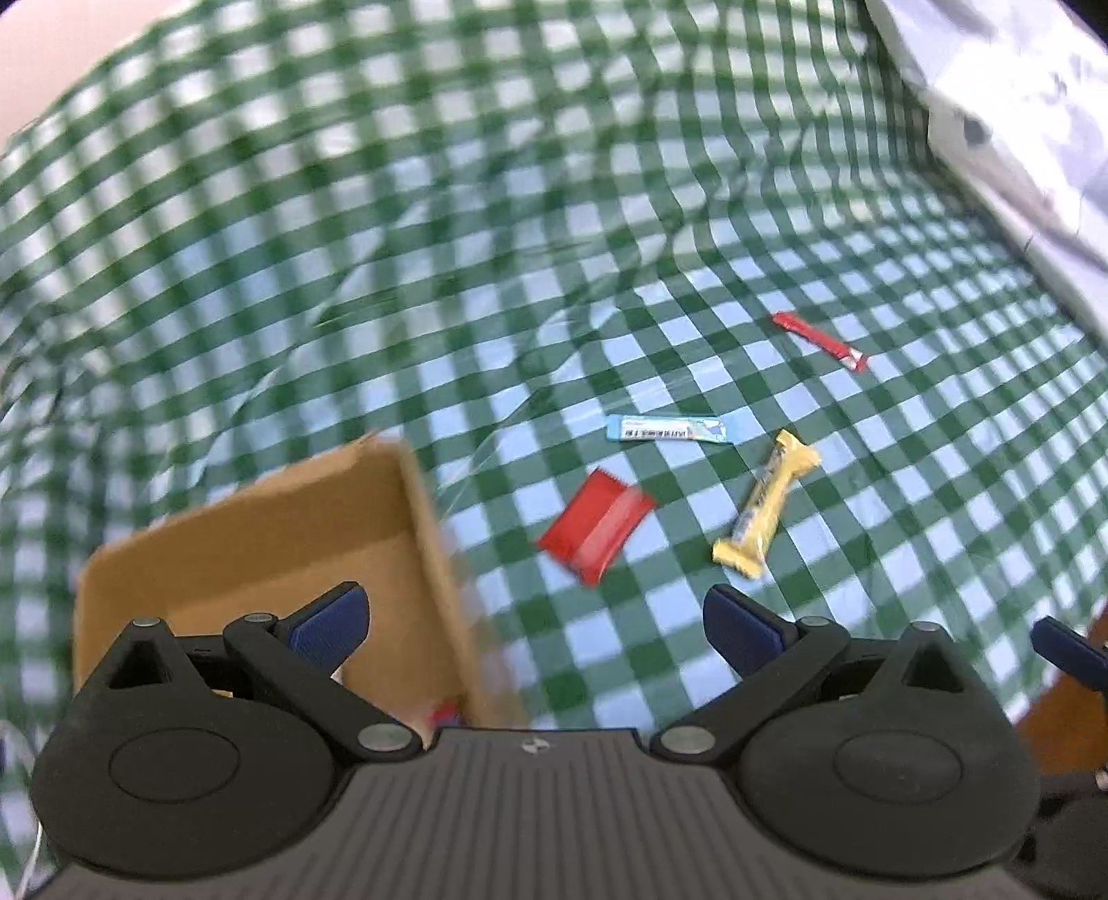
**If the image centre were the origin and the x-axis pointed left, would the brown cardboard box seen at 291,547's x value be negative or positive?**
Positive

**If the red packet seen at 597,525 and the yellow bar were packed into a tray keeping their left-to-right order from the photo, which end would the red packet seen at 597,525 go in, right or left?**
Left

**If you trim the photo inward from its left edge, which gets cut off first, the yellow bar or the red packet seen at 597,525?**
The red packet

